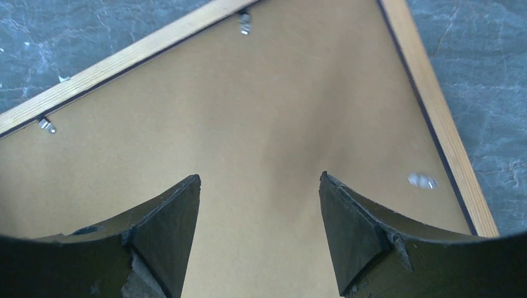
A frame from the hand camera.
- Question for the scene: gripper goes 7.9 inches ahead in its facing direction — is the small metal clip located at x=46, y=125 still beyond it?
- No.
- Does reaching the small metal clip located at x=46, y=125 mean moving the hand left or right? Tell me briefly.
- left
